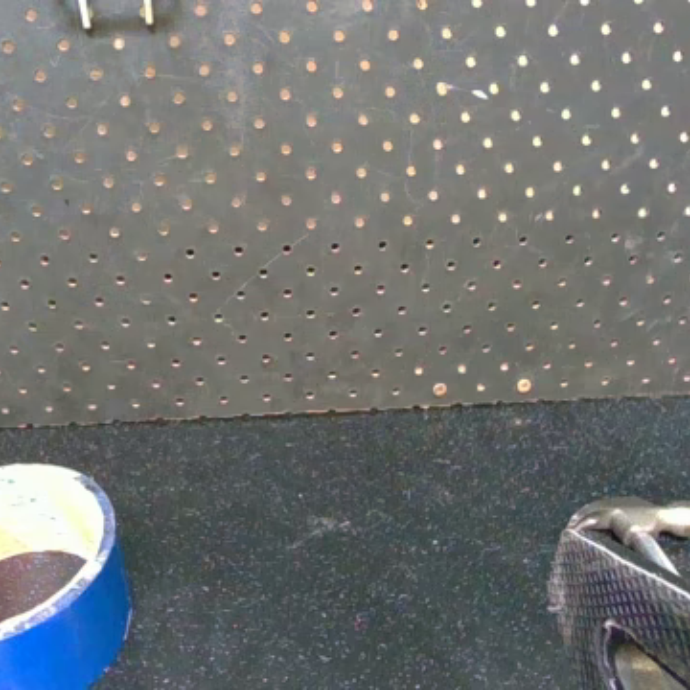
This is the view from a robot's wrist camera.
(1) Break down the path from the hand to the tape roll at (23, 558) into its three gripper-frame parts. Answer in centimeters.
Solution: left 11.2 cm, down 14.9 cm, forward 13.5 cm
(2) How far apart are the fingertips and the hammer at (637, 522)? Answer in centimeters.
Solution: 25.9 cm
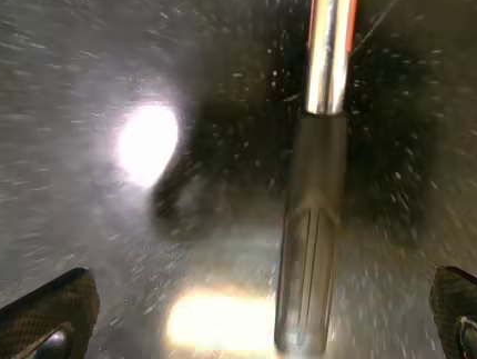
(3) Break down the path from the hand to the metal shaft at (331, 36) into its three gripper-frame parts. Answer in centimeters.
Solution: right 1.6 cm, up 5.8 cm, forward 2.6 cm
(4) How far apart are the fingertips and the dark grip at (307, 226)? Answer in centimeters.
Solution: 1.8 cm
